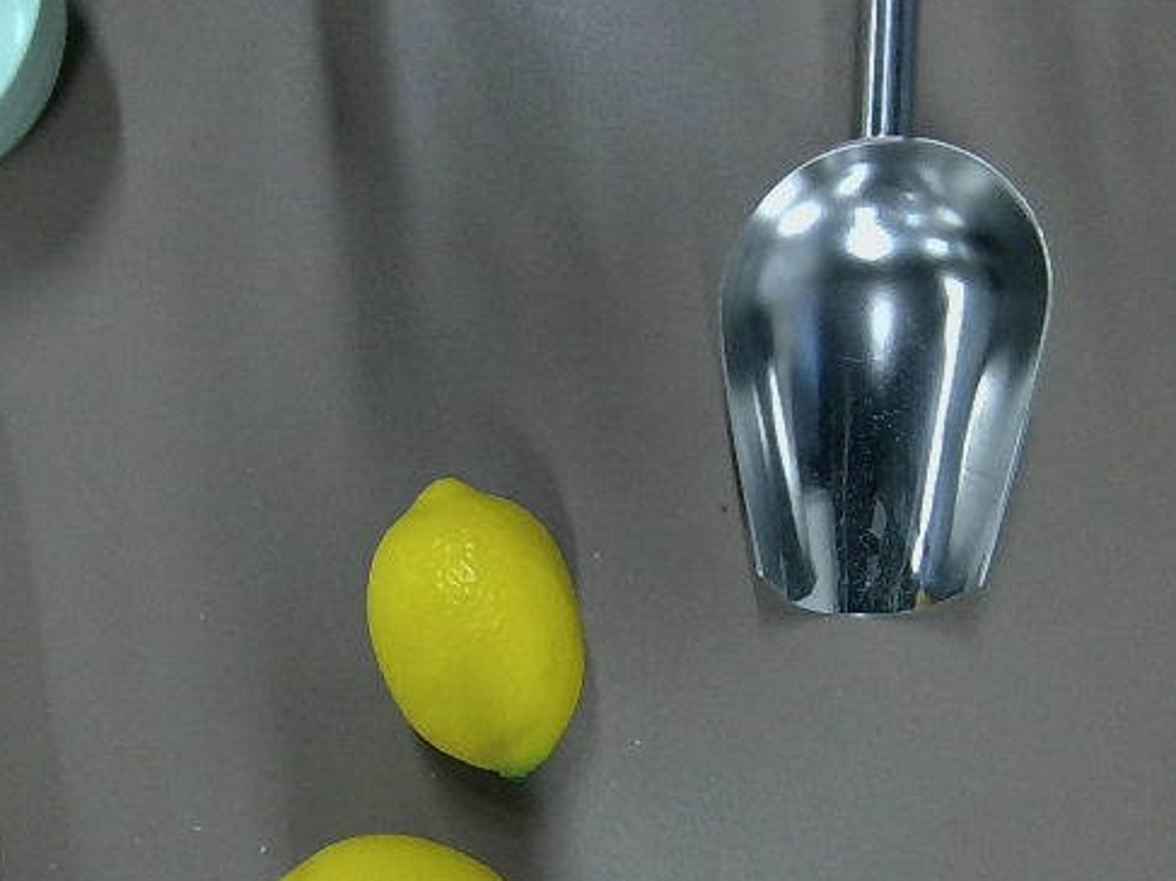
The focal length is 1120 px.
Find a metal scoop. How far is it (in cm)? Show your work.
Location: (887, 276)
Opposite edges: (728, 260), (1046, 260)
Size in pixels = 1046 - 728 = 318 px
Physical size ≈ 9.3 cm
Depth = focal length * physical size / size in pixels = 1120 * 9.3 / 318 = 32.8 cm
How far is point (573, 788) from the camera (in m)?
0.375
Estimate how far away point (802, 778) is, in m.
0.367
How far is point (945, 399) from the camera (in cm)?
34.2
